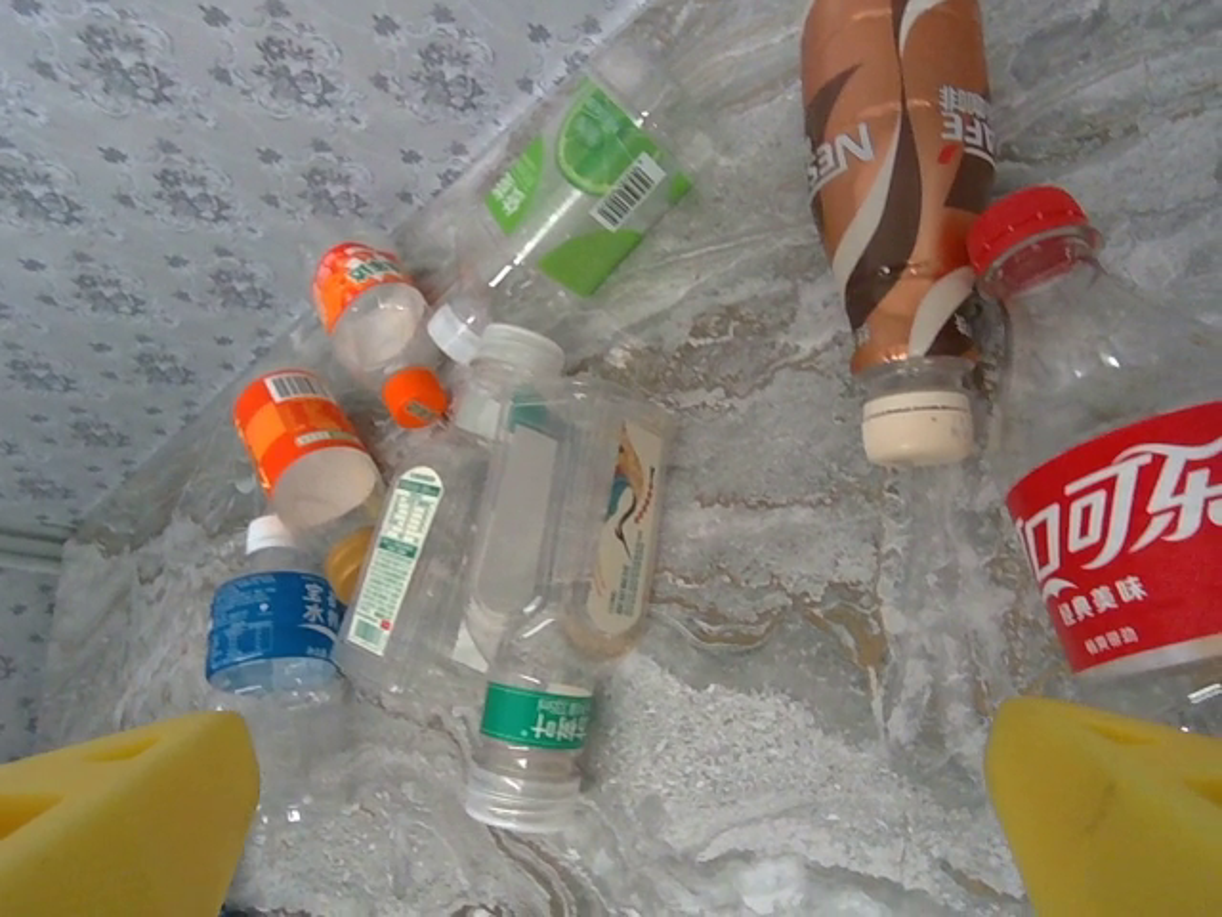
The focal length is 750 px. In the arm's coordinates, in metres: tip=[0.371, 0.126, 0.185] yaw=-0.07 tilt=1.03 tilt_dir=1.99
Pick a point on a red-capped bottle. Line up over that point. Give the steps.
Red-capped bottle: at (1110, 457)
Spot straight below the gripper: (980, 759)
Offset right in the image ≈ 0.054 m
Offset up in the image ≈ 0.057 m
Image right, in the arm's axes = (cos(yaw), sin(yaw)) = (cos(-0.07), sin(-0.07)) = (0.998, -0.070)
Image up, in the arm's axes = (-sin(yaw), cos(yaw)) = (0.070, 0.998)
Move = offset right × image right + offset up × image up = 0.054 × (0.998, -0.070) + 0.057 × (0.070, 0.998) = (0.058, 0.053) m
Goal = tip + move = (0.371, 0.126) + (0.058, 0.053) = (0.429, 0.179) m
Distance to move = √(0.058² + 0.053²) = 0.079 m
Lined up to begin with (within 0.02 m)? 0.079 ≥ 0.02, so no
